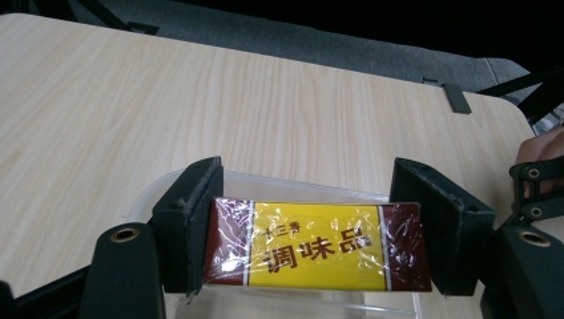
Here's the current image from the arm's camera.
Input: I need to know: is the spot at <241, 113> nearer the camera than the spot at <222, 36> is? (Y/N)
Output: Y
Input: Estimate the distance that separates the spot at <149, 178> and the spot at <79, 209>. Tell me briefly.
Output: I get 5cm.
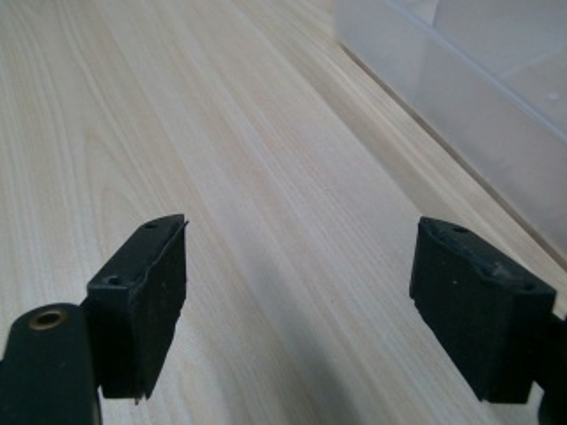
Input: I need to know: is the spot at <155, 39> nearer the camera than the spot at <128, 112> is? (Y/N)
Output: N
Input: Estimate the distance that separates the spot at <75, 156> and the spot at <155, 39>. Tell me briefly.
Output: I get 10cm.
